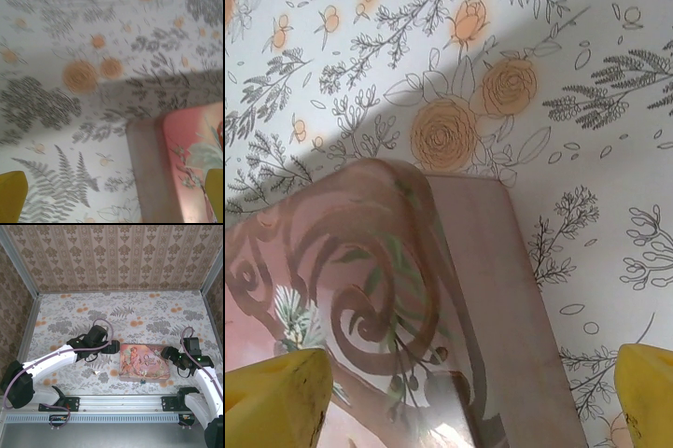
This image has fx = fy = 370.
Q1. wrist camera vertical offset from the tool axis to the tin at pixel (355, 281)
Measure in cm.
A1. up: 1.2 centimeters

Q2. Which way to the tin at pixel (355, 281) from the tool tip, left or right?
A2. left

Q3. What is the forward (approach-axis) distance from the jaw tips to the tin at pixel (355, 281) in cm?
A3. 2.0 centimeters

